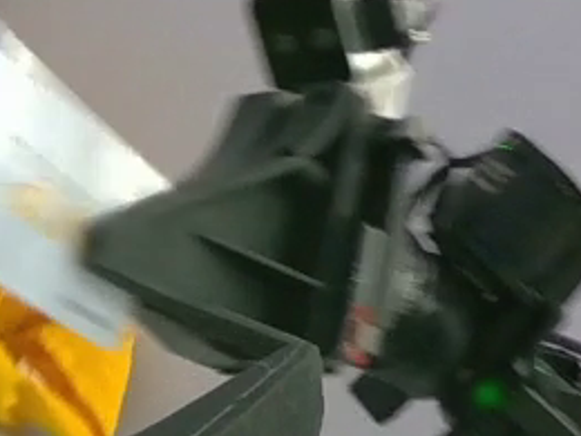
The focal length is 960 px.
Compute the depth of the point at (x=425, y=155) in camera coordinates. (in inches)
13.8 inches
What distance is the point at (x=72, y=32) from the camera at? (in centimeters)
98.5 centimeters
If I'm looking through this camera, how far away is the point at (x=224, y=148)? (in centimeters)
35.1 centimeters
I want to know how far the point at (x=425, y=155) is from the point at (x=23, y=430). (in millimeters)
596 millimeters
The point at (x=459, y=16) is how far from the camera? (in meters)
0.899 meters
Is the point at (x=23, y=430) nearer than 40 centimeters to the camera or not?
Nope
